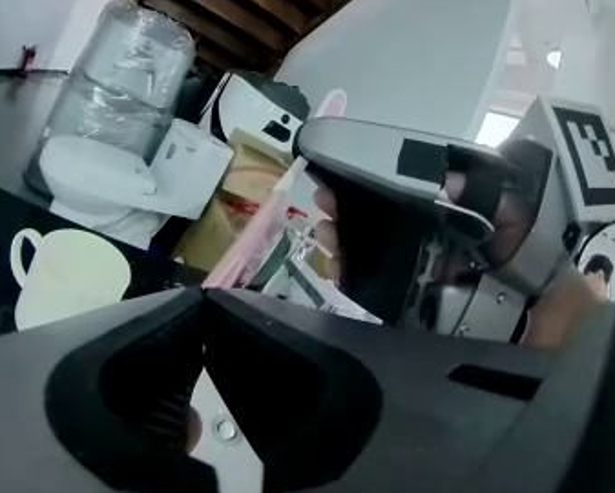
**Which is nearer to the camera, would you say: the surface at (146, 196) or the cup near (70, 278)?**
the cup near (70, 278)

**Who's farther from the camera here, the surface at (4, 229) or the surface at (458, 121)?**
the surface at (458, 121)

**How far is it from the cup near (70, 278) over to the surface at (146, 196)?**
82.5cm

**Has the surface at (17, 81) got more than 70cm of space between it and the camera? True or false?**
true

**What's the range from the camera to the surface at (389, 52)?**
129.1cm

